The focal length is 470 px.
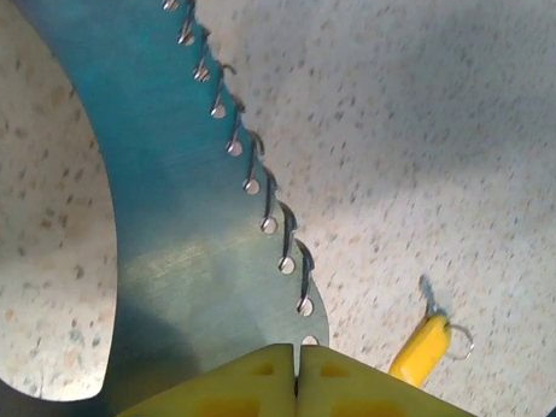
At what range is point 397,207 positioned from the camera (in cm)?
21.1

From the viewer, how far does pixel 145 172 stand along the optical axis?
5.53 inches

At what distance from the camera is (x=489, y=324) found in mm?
270

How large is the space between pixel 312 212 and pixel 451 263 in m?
0.101

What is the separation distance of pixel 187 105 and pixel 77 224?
0.048 meters

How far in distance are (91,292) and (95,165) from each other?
1.40 inches

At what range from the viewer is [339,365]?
81mm

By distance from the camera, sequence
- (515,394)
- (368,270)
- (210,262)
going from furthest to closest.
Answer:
(515,394), (368,270), (210,262)

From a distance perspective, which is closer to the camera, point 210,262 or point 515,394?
point 210,262

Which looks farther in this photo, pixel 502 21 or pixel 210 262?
pixel 502 21

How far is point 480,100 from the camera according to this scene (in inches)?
9.71

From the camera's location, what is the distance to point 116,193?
0.136 m

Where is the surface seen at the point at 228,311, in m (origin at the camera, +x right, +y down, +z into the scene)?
(-0.016, 0.034, 0.155)

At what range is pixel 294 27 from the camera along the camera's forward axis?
16.8cm

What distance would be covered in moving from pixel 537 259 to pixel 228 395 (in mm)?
291

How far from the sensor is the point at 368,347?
207 mm

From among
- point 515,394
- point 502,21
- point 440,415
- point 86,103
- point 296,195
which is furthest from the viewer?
point 515,394

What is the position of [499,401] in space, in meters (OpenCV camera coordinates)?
(0.137, 0.119, 0.285)

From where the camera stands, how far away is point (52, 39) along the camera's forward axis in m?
0.122

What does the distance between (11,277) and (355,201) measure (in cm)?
12.6

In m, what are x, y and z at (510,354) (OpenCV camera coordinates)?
(0.146, 0.092, 0.290)

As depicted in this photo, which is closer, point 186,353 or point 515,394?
point 186,353

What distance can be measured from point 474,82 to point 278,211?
0.472ft
